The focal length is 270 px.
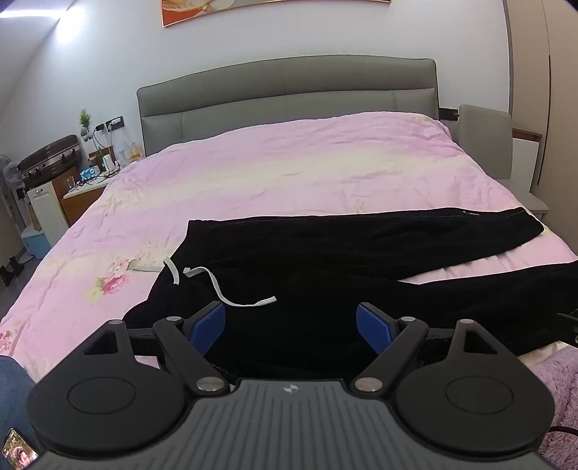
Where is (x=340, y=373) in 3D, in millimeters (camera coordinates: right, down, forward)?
(70, 192, 338)

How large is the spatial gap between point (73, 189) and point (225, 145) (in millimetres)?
1280

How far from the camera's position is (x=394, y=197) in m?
0.705

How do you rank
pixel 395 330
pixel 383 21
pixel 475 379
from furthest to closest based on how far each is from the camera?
pixel 383 21
pixel 395 330
pixel 475 379

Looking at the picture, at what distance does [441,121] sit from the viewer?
140.1 centimetres

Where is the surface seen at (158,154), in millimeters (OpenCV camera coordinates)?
(-646, -406, 1131)

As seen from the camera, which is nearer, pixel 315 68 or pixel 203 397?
pixel 203 397

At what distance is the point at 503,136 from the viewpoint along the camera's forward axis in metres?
1.033

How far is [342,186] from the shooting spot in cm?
77.8

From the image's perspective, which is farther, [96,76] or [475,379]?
[96,76]

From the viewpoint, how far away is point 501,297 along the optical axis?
361 mm

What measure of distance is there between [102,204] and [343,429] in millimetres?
1125

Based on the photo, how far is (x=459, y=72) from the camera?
49.44 inches

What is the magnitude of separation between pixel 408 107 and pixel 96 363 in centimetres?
163.6

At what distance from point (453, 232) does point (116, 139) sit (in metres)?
2.031

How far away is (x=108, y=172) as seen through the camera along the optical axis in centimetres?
149.9

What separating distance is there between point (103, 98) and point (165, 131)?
0.700 meters

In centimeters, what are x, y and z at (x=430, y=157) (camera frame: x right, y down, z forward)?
(57.3, -33.3, 95.0)

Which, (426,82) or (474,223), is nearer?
(474,223)

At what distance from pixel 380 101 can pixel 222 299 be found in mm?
1368

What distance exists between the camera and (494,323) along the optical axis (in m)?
0.332

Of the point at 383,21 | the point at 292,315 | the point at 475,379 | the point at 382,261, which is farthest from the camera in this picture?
the point at 383,21

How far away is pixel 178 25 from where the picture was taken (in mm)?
1173
